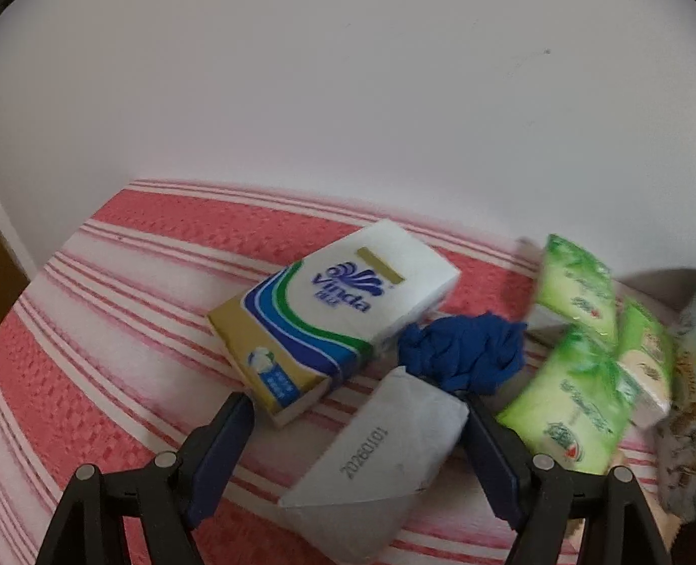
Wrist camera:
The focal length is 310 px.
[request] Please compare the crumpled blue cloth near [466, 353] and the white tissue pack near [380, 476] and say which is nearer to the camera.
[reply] white tissue pack
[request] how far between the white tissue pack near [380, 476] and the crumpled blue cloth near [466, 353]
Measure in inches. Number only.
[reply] 2.2
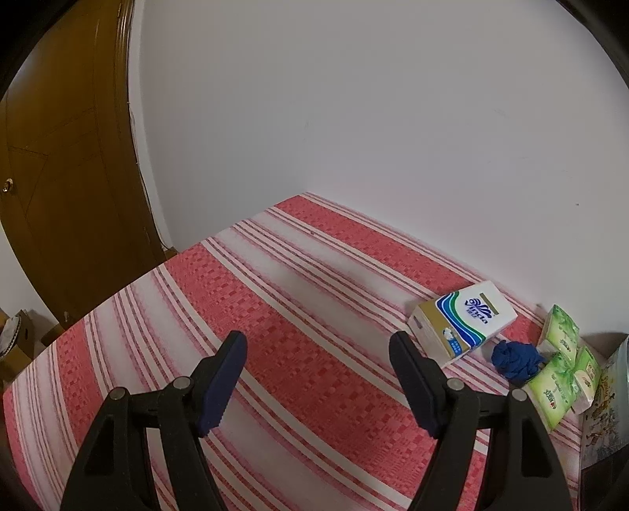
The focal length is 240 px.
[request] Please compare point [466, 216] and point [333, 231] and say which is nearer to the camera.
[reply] point [466, 216]
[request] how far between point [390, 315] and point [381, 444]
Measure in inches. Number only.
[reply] 4.6
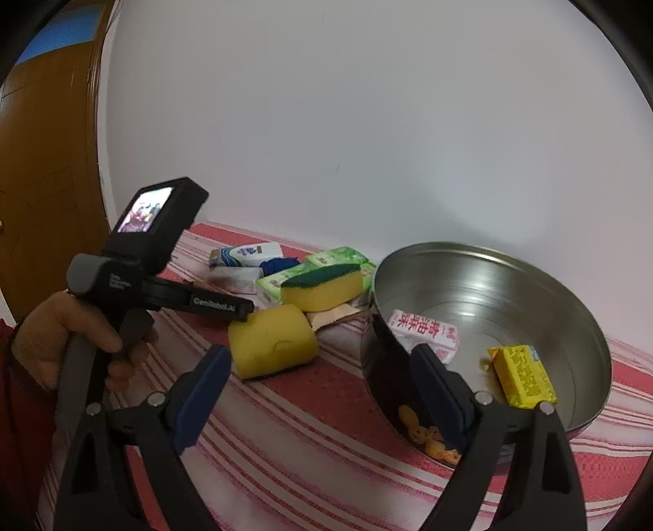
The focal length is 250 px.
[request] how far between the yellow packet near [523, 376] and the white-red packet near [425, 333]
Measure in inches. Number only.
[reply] 4.0
